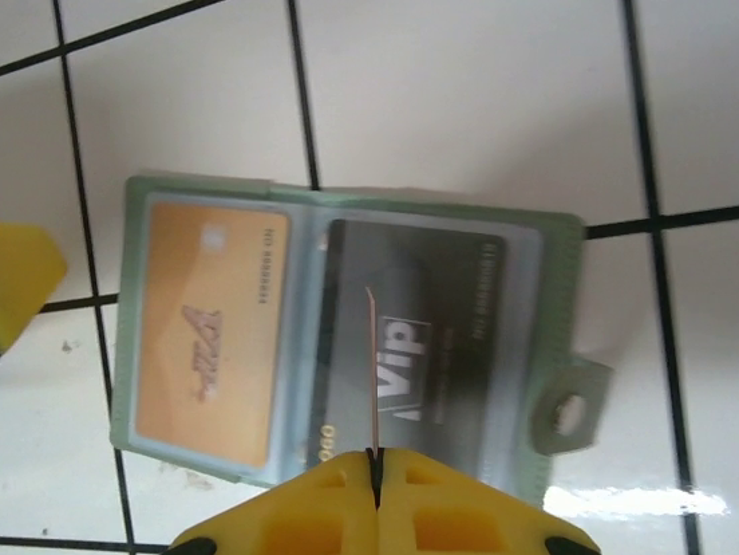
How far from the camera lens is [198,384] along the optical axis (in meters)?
0.184

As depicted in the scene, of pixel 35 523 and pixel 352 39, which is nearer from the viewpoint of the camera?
pixel 352 39

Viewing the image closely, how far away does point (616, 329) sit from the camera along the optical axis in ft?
0.491

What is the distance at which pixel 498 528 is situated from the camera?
2.56 inches

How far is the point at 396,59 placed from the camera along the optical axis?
16.5cm

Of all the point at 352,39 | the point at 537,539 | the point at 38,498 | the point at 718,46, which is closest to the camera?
the point at 537,539

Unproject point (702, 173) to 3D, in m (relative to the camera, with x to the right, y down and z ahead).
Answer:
(0.089, -0.028, 0.141)

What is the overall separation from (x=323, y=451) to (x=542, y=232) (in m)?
0.097

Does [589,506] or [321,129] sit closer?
[589,506]

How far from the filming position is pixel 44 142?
0.693 ft

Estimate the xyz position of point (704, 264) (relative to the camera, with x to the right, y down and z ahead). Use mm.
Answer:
(90, -3, 142)

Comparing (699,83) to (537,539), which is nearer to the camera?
(537,539)

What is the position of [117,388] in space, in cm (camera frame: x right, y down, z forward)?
(-9.7, 4.3, 20.1)

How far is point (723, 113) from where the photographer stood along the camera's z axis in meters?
0.139

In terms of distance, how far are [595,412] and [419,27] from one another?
0.126 meters

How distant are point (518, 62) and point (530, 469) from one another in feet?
0.388

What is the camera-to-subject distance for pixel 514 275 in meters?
0.152

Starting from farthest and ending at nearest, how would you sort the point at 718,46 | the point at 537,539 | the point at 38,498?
the point at 38,498 > the point at 718,46 > the point at 537,539

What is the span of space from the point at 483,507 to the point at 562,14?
0.452 ft

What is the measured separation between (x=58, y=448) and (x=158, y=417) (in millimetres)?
63

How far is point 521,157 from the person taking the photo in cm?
15.5

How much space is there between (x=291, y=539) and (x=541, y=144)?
0.414 feet

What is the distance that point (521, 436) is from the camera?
152mm
